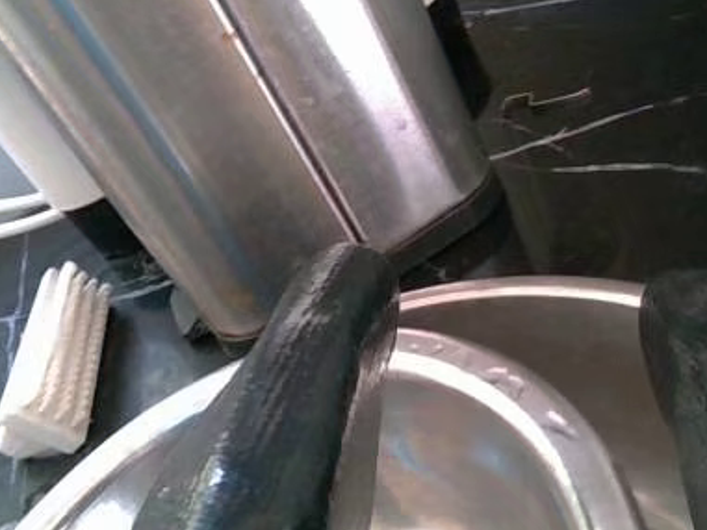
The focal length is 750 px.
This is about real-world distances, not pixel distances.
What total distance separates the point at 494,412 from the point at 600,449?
0.023 meters

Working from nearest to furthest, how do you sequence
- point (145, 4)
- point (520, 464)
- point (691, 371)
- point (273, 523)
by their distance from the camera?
point (273, 523), point (691, 371), point (520, 464), point (145, 4)

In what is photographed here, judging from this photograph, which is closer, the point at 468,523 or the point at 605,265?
the point at 468,523

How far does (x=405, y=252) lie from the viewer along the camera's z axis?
23.1 cm

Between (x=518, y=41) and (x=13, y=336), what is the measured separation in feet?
0.816

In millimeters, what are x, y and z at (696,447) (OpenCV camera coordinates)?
(40, 21, 81)

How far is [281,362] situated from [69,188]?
28.7 cm

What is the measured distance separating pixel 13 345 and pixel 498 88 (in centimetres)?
21.9

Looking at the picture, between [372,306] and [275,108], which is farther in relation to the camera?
[275,108]

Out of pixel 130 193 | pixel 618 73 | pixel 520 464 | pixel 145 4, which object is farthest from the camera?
pixel 618 73

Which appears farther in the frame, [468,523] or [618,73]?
[618,73]

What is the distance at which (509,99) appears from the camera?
289 mm

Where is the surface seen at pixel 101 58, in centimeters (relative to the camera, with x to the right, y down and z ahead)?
(-6.5, -5.3, 19.6)

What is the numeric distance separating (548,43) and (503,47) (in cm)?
2.2

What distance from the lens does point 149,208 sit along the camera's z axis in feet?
0.731

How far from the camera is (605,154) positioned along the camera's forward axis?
23.1 centimetres

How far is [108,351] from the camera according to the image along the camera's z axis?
26.8cm

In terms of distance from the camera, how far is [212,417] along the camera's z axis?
66mm

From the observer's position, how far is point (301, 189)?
0.712ft

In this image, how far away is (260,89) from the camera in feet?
0.661

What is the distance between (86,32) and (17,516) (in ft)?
0.455

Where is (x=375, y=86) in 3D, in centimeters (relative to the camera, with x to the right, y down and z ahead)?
(0.7, -5.2, 21.2)

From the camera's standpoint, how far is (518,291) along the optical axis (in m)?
0.142
